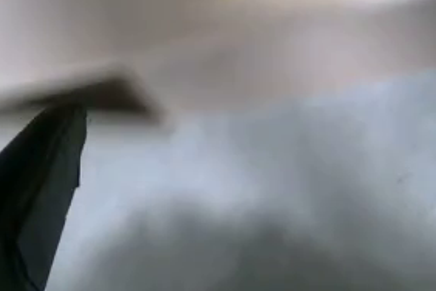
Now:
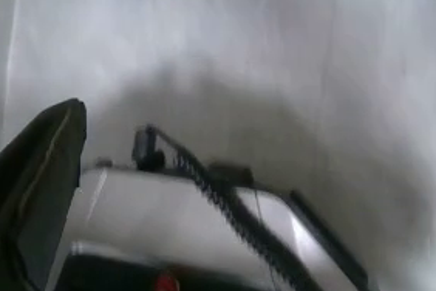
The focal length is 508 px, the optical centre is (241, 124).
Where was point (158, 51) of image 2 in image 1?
[123, 211]
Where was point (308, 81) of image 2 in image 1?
[296, 202]
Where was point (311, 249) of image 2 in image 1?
out of view
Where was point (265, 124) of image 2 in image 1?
[263, 262]
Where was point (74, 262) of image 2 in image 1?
out of view
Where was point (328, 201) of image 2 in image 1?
out of view
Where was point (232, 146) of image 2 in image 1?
out of view
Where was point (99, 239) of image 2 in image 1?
out of view
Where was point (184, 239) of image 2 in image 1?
out of view
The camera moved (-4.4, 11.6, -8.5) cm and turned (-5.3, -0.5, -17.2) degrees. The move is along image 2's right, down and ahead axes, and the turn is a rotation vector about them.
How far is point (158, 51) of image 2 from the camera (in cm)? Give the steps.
Match in image 1: (123, 211)
Lens distortion: small
With the camera's turn undone = (123, 211) rotated by (5.3, 0.5, 17.2) degrees = (115, 126)
Shift in y = 126 - 51 = 75 px
Pixels from centre = 126 - 124 = 2 px
Depth = (focal length * move down - pixels from centre * move ahead) / shift = (508 * 11.6 - 2 * (-8.5)) / 75 = (5892.8 - (-17)) / 75 = 5909.8 / 75 = 78.8 cm
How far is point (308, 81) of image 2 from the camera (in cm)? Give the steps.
Match in image 1: (296, 202)
Lens distortion: small
With the camera's turn undone = (296, 202) rotated by (5.3, 0.5, 17.2) degrees = (281, 168)
Shift in y = 168 - 81 = 87 px
Pixels from centre = 168 - 124 = 44 px
Depth = (focal length * move down - pixels from centre * move ahead) / shift = (508 * 11.6 - 44 * (-8.5)) / 87 = (5892.8 - (-374)) / 87 = 6266.8 / 87 = 72.0 cm
